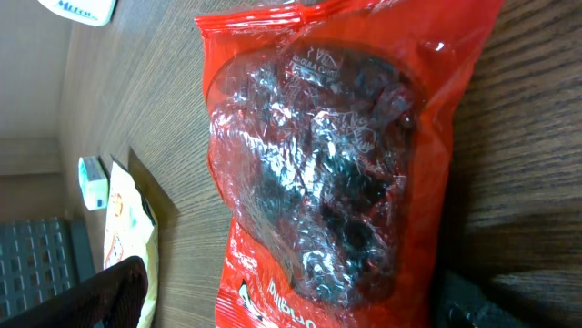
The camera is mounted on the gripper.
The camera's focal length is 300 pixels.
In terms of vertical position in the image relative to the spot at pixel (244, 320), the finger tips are further up.
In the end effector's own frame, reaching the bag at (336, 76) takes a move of 1.2 centimeters right, 6.1 centimeters up and 0.2 centimeters forward.
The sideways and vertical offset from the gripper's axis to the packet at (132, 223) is 15.4 centimeters left and 10.2 centimeters down.
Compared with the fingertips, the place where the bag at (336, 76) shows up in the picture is higher.
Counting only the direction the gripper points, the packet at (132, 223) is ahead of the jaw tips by 16.4 centimeters.
